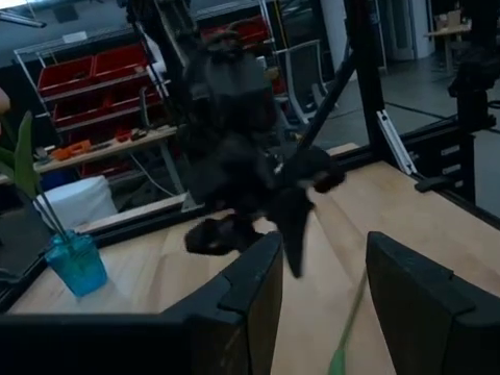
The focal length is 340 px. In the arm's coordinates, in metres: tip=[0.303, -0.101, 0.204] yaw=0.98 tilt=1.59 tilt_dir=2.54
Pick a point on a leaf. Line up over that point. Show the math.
Leaf: pixel (27, 178)
Going straight down, the gripper lands: below the picture
Gap right in the picture ≈ -0.330 m
Gap up in the picture ≈ 0.273 m
Picture right, in the arm's axes = (cos(yaw), sin(yaw)) = (cos(0.98), sin(0.98)) = (0.557, 0.830)
Picture up, in the arm's axes = (-sin(yaw), cos(yaw)) = (-0.830, 0.557)
Move = gap right × picture right + gap up × picture up = -0.330 × (0.557, 0.830) + 0.273 × (-0.830, 0.557) = (-0.410, -0.122) m
Goal = tip + move = (0.303, -0.101) + (-0.410, -0.122) = (-0.107, -0.223) m
Length of the move = √((-0.410)² + (-0.122)²) = 0.428 m
Lined up to begin with (within 0.02 m)? 0.428 ≥ 0.02, so no
